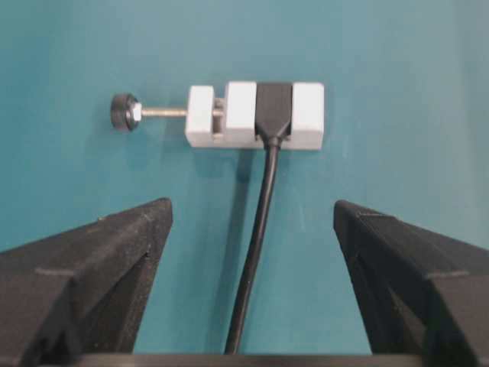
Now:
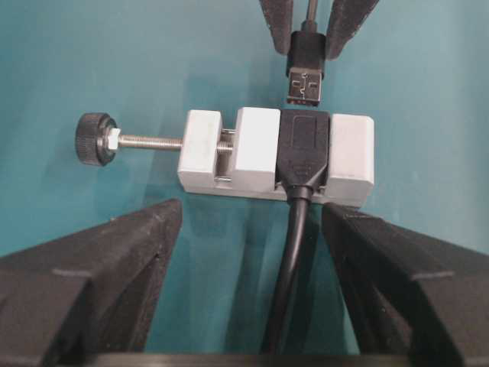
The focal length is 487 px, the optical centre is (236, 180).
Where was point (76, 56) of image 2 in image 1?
[101, 48]
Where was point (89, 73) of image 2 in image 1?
[113, 60]
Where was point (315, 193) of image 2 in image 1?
[283, 141]
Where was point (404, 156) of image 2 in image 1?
[352, 110]
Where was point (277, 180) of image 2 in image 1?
[256, 134]
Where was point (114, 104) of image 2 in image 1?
[134, 84]
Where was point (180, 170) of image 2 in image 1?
[187, 131]
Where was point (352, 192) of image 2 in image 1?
[310, 139]
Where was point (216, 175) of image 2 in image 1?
[213, 133]
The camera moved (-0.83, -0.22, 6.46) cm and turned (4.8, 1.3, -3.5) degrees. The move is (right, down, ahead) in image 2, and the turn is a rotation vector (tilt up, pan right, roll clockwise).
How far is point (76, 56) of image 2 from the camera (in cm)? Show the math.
In image 1: (101, 48)
Lens distortion: small
Without the rotation = (101, 48) rotated by (-4.8, -1.3, 3.5) degrees = (99, 82)
Parallax in y = 82 - 56 = 26 px
Pixels from centre = 82 - 180 = -98 px
Depth = (focal length * move down - pixels from centre * move ahead) / parallax = (487 * (-0.22) - (-98) * 6.46) / 26 = (-107.14 - (-633.08)) / 26 = 525.94 / 26 = 20.2 cm
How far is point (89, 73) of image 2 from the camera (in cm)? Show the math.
In image 1: (113, 60)
Lens distortion: small
Without the rotation = (113, 60) rotated by (-4.8, -1.3, 3.5) degrees = (110, 94)
Parallax in x = 110 - 89 = 21 px
Pixels from centre = 110 - 236 = -126 px
Depth = (focal length * move right - pixels from centre * move ahead) / parallax = (487 * (-0.83) - (-126) * 6.46) / 21 = (-404.21 - (-813.96)) / 21 = 409.75 / 21 = 19.5 cm
